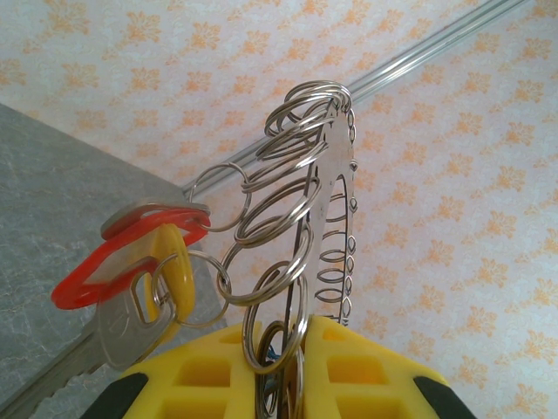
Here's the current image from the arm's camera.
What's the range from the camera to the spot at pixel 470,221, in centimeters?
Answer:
67.8 centimetres.
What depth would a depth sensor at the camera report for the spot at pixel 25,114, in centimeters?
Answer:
Approximately 51.5 centimetres.
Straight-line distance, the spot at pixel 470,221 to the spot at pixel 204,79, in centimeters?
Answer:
Straight line: 58.1 centimetres.
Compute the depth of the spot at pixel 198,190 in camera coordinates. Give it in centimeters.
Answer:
The camera is 91.2 centimetres from the spot at pixel 198,190.
